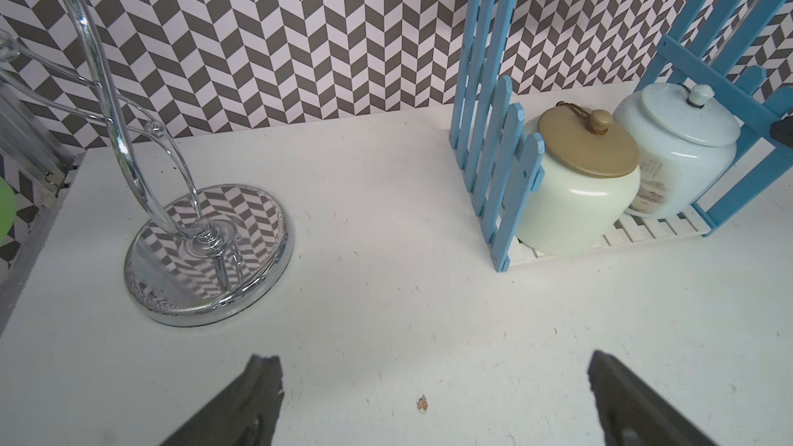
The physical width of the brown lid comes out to 61 mm.
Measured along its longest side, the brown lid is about 94 mm.
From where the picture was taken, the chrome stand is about 319 mm away.
